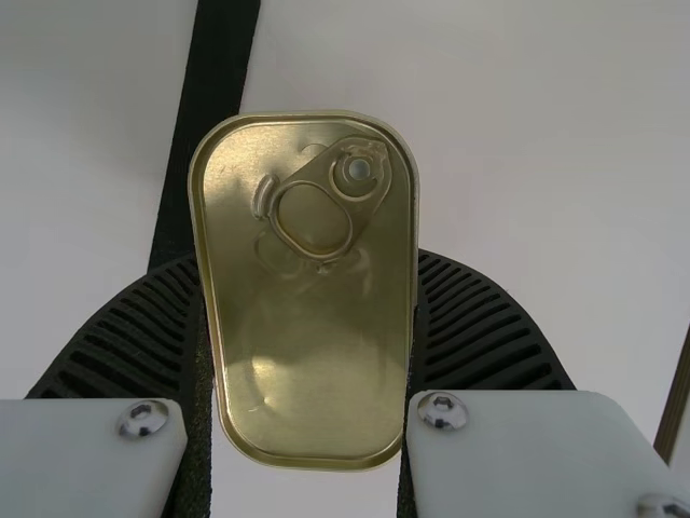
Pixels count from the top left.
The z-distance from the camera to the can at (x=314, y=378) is 0.104 meters.
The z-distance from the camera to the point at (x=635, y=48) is 0.225 meters.
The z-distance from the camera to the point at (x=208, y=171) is 0.095 meters.
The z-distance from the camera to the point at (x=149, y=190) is 0.182 meters.
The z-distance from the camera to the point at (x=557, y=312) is 0.237 meters.
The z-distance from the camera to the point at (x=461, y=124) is 0.209 meters.
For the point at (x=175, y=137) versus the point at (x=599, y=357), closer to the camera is the point at (x=175, y=137).
